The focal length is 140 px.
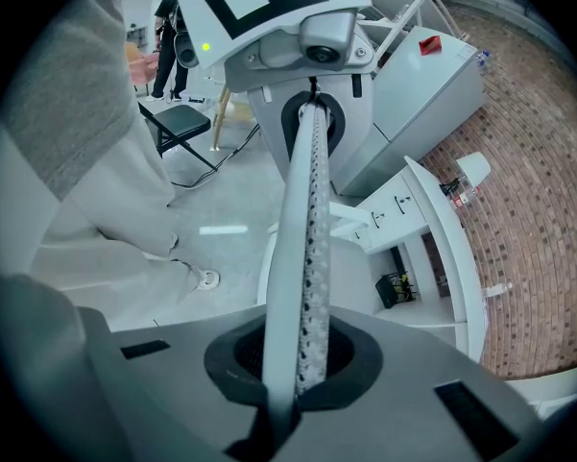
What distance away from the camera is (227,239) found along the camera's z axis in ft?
2.853

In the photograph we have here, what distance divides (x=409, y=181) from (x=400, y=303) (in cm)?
106.3

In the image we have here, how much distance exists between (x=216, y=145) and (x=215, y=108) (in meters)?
0.734

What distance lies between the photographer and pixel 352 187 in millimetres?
1245

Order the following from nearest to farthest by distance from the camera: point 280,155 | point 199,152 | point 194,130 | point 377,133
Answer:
point 280,155, point 194,130, point 377,133, point 199,152

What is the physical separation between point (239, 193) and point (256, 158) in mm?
433

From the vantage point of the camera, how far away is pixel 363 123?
0.079 meters

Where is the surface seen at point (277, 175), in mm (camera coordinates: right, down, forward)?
(-94, -479, 1198)

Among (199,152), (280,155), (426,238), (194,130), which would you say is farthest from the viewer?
(199,152)

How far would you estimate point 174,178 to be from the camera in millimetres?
900

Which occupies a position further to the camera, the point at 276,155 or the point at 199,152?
the point at 199,152

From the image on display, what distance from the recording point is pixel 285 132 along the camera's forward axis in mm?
103

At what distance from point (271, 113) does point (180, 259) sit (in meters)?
0.933

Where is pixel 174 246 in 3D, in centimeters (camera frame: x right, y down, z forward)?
(-68.8, 9.3, 75.2)

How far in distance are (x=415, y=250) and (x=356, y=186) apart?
0.753 meters

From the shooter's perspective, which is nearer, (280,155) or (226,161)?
(280,155)

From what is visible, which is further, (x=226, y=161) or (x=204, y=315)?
(x=226, y=161)

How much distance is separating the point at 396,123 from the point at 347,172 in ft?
1.846

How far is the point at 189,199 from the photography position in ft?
2.904

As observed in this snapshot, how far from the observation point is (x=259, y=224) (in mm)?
975

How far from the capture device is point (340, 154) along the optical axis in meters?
0.102

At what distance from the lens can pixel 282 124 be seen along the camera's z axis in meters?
0.098

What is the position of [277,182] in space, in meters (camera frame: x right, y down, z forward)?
(-0.090, -0.408, 1.170)
